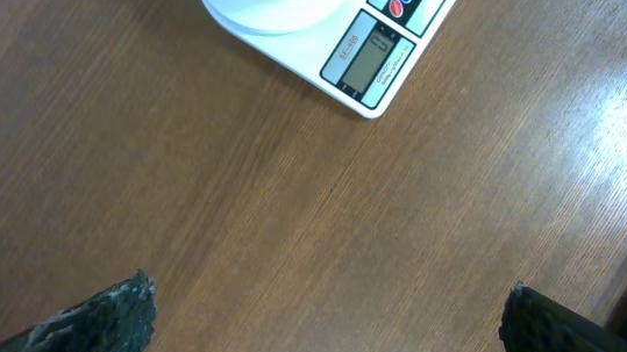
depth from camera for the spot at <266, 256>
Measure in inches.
13.1
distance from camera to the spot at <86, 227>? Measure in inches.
13.9
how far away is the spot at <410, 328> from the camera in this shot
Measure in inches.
12.3
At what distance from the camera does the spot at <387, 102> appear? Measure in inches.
12.3
